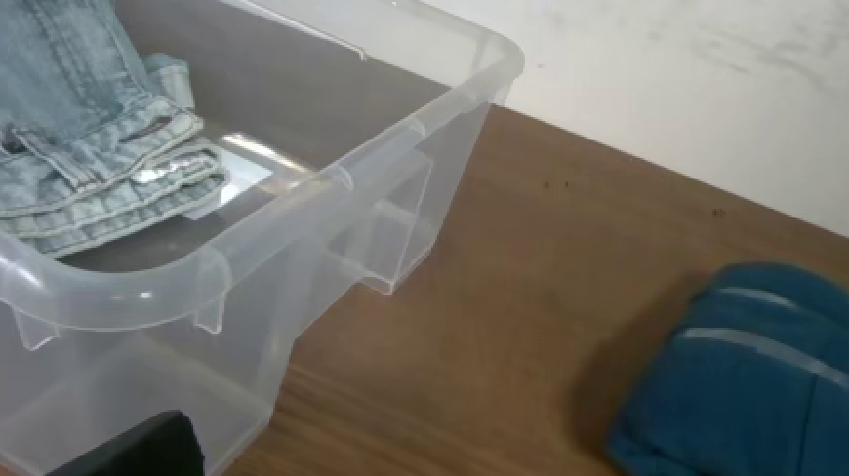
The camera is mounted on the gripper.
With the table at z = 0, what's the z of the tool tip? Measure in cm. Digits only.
16.6

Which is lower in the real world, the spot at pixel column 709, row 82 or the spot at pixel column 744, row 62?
spot at pixel column 709, row 82

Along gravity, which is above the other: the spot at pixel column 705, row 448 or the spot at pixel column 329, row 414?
spot at pixel column 705, row 448

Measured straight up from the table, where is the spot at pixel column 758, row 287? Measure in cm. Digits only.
5.5

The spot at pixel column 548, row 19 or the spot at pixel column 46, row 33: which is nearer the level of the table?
spot at pixel column 46, row 33

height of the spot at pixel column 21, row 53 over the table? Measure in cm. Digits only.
5.6

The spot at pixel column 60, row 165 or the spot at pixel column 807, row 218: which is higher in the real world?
spot at pixel column 60, row 165

